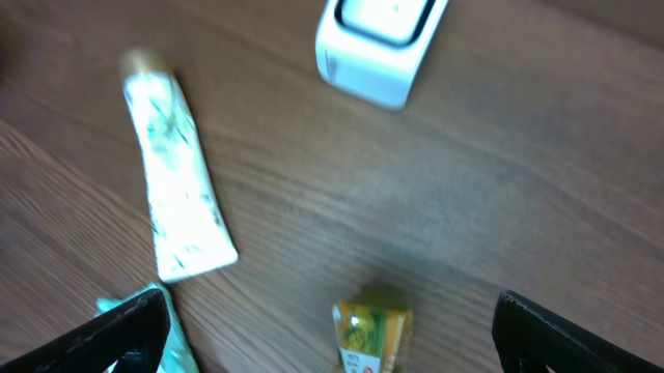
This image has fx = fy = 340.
Looking down the gripper's axis, the fingertips are behind the yellow Pokka green tea packet at <375, 316> by 4.9 centimetres.
The planar move that aligns the end effector with the yellow Pokka green tea packet at <375, 316> is 2.2 centimetres right and 5.4 centimetres down.
In the left-right direction, the white toothpaste tube at <194, 249> is displaced from the claw by 12.3 centimetres left.
In the gripper's forward direction, the gap from the tips to the white toothpaste tube at <194, 249> measures 18.0 centimetres.
